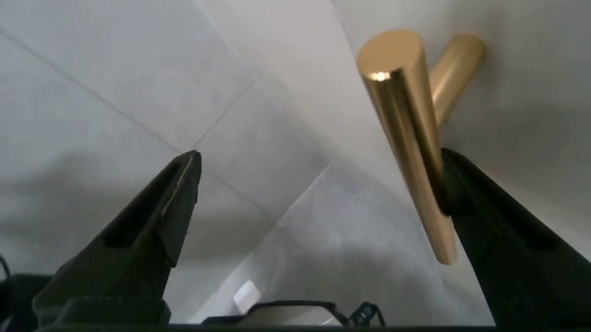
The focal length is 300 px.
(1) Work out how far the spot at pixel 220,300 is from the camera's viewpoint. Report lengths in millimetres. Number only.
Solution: 866
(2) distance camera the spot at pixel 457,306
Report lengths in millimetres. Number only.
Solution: 602
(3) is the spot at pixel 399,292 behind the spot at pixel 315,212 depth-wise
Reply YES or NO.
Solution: NO
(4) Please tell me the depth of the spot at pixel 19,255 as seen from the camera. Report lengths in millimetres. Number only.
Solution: 520
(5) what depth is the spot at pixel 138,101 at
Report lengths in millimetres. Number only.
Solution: 457
